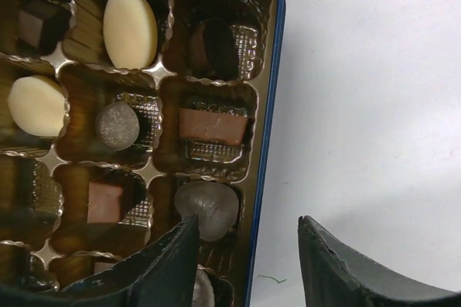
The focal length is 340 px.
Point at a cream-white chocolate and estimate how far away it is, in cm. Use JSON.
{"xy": [128, 20], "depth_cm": 15.6}
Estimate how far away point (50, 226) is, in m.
0.179
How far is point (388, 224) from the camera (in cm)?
19.8
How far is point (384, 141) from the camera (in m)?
0.192
